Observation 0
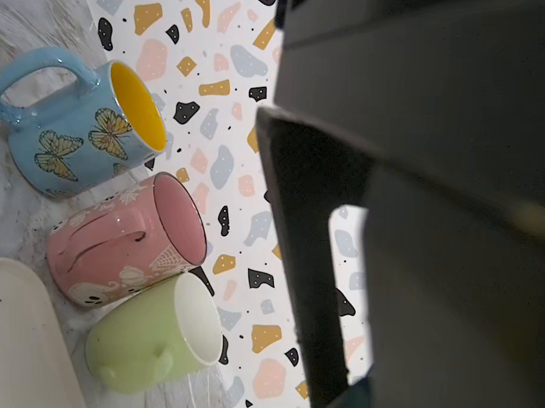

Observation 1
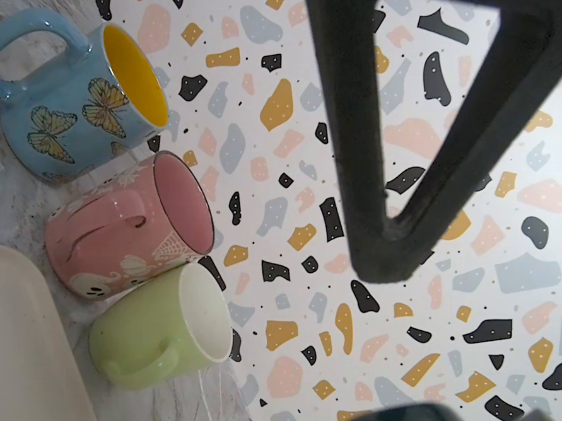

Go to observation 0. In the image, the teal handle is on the left.
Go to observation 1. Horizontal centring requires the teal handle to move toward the right.
